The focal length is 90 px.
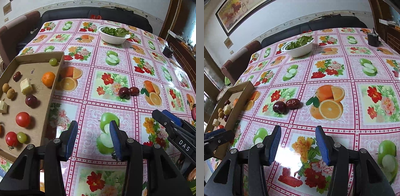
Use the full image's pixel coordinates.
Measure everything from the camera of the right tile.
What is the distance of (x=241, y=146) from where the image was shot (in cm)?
17.0

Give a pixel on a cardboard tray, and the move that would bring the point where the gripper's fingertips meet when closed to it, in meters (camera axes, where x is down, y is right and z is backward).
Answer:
[240, 101], offset (-0.037, -0.197, -0.134)

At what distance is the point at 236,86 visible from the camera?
0.343 metres

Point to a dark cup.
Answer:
(373, 39)

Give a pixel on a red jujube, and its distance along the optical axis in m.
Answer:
(293, 103), 0.191 m

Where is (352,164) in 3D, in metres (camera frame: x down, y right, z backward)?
(0.092, 0.074, -0.092)

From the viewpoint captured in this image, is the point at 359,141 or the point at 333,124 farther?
the point at 333,124

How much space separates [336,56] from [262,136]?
1.065 feet

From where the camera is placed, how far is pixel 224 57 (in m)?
1.937

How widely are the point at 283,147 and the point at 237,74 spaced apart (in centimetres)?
152.8

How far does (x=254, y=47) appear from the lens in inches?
57.58

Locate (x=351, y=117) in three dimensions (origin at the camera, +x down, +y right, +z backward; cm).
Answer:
(3.2, 8.8, -14.3)

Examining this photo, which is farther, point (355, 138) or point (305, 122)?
point (305, 122)

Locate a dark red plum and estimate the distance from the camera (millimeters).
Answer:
(279, 106), 192 millimeters

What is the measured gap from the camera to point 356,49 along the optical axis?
285mm

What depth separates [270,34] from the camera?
146.0cm

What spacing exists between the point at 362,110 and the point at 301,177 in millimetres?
152

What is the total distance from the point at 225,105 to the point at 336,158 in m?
0.450

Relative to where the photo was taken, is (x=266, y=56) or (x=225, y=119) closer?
(x=225, y=119)

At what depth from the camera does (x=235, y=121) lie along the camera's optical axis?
23.3 cm

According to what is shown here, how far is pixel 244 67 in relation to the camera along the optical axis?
51.49 inches
